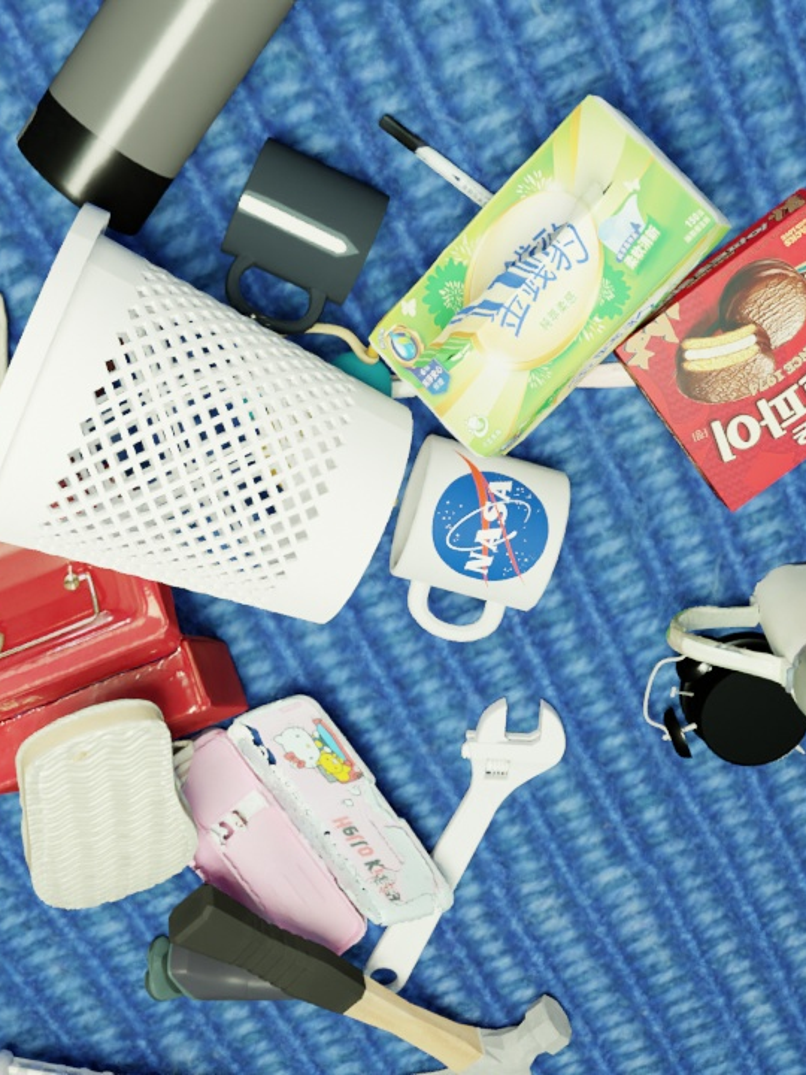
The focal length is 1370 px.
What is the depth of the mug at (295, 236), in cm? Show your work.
Endpoints: (334, 167), (259, 322)
Real size ≈ 10.0 cm
Apparent size = √((334 − 259)² + (322 − 167)²) = 172 px
Depth = focal length × real size ÷ apparent size = 1370 × 10.0 ÷ 172 = 79.7 cm
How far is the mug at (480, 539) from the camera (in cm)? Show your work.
Endpoints: (504, 456), (451, 641)
Real size ≈ 12.2 cm
Apparent size = √((504 − 451)² + (641 − 456)²) = 192 px
Depth = focal length × real size ÷ apparent size = 1370 × 12.2 ÷ 192 = 87.1 cm
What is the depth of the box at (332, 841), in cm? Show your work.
Endpoints: (209, 732), (358, 943)
Real size ≈ 18.1 cm
Apparent size = √((358 − 209)² + (943 − 732)²) = 258 px
Depth = focal length × real size ÷ apparent size = 1370 × 18.1 ÷ 258 = 96.1 cm
